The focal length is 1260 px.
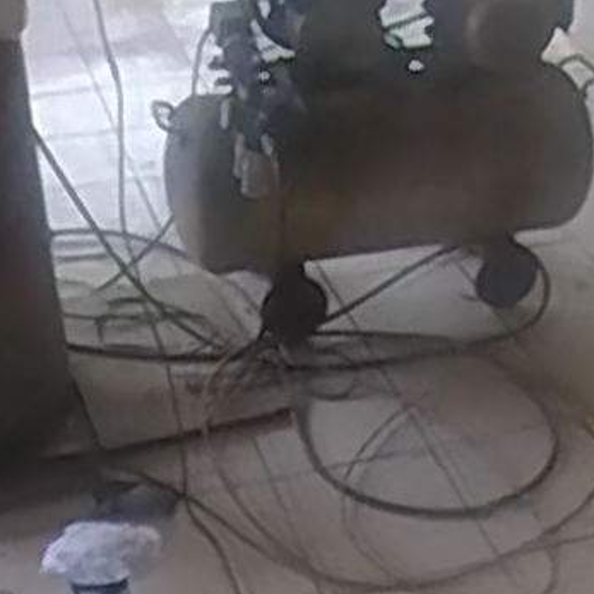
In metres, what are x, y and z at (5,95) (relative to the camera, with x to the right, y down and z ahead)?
(-0.497, -0.344, 2.193)

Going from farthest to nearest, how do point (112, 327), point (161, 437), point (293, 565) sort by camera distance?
point (112, 327) → point (161, 437) → point (293, 565)

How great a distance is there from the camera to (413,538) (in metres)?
2.195

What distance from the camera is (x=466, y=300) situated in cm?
294.5

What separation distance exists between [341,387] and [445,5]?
2.765 feet

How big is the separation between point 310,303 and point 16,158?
743 mm

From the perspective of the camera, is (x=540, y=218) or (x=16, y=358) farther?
(x=540, y=218)

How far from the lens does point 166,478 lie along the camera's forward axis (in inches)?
91.43

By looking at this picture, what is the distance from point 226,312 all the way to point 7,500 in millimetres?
763

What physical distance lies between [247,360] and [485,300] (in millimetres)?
606

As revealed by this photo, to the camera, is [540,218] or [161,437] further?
[540,218]

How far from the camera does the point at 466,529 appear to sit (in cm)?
220.7

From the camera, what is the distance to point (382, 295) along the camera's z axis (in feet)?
9.595

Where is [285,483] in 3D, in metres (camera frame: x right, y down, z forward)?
(-0.022, 0.346, 2.332)

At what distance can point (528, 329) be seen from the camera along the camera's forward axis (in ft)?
9.515

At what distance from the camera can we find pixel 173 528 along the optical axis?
2.226 m

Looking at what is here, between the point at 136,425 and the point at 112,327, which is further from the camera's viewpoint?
the point at 112,327

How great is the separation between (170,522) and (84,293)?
855 mm

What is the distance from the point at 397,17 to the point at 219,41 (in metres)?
0.406

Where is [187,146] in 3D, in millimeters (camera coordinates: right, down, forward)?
(-233, -321, 2721)

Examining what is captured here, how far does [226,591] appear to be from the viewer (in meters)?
2.086

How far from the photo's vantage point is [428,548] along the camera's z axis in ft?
7.116

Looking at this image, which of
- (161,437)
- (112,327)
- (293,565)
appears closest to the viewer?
(293,565)
